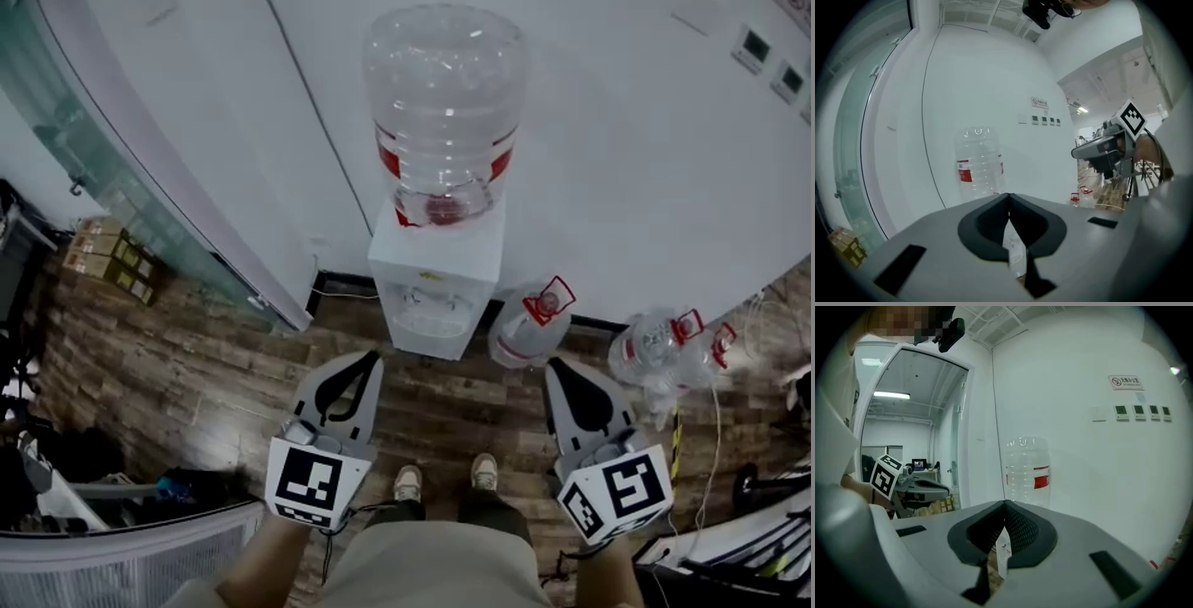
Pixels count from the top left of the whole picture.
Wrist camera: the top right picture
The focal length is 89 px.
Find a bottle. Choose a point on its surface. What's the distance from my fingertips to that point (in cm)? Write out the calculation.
Where the fingertips would meet: at (1011, 191), depth ~ 11.0 cm
Bottle: at (979, 163), depth ~ 38.3 cm
Ahead = object depth - fingertip depth = 38.3 - 11.0 = 27.3 cm
Right of the fingertips ~ -12.0 cm
Down from the fingertips ~ 0.0 cm
Total distance = sqrt(ahead**2 + right**2 + down**2) = sqrt(27.3**2 + (-12.0)**2 + 0.0**2) = 29.8 cm
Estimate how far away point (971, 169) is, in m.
0.37
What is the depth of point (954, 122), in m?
0.56
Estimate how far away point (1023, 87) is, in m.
0.82
